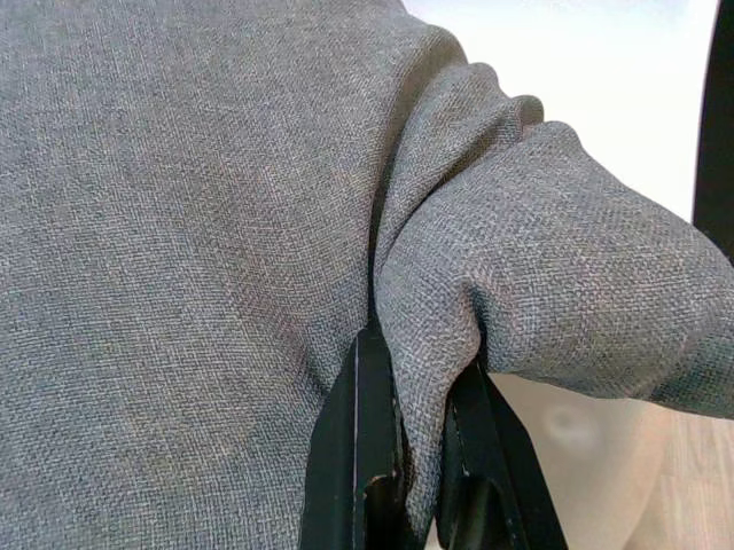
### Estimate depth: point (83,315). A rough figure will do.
The depth is 9 centimeters.

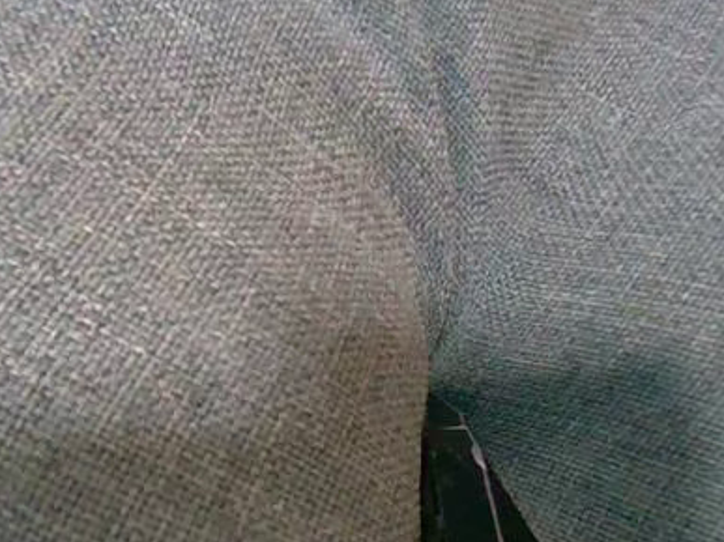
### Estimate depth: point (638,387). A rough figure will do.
The depth is 9 centimeters.

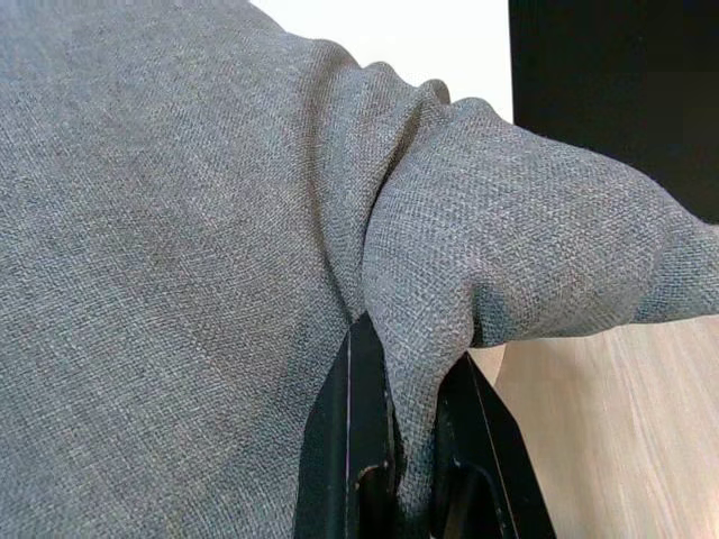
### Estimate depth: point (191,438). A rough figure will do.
The depth is 9 centimeters.

